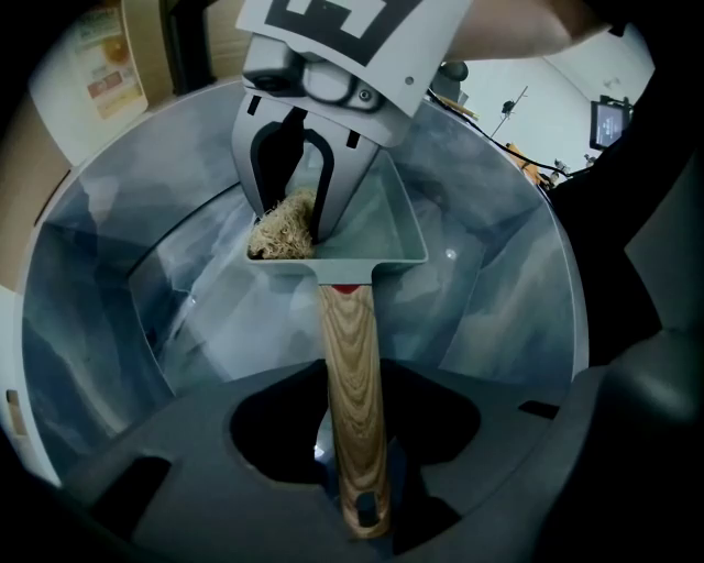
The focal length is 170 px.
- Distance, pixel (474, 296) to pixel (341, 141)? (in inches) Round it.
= 8
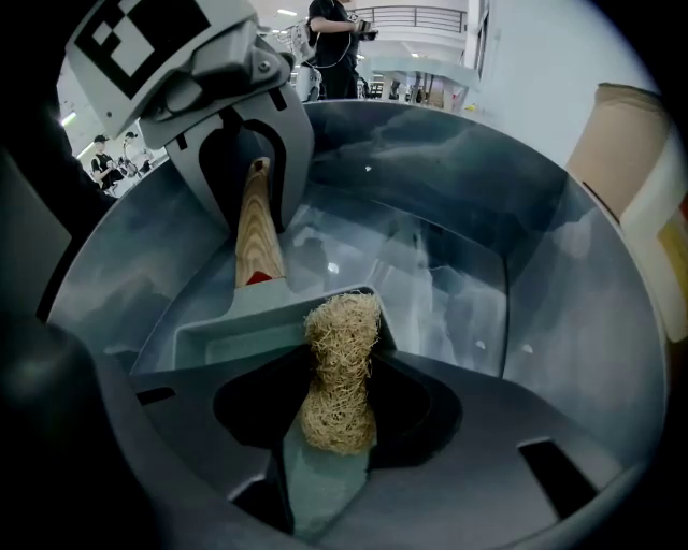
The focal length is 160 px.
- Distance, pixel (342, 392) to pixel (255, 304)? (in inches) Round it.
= 3
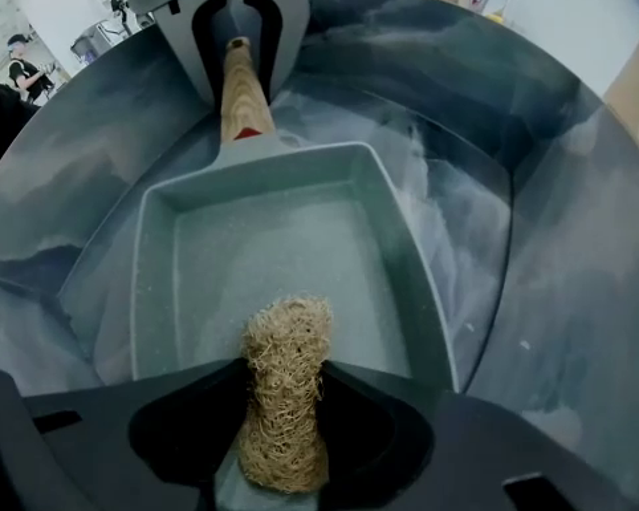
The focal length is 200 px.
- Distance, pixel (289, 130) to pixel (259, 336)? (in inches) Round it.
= 7
